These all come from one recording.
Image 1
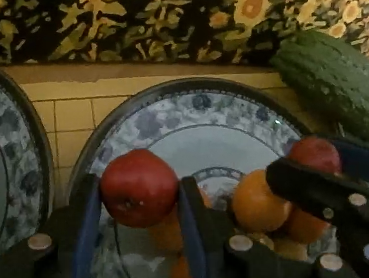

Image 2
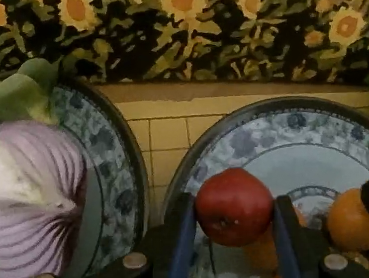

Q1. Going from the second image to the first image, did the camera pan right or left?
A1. Right

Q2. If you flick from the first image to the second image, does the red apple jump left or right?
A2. Right

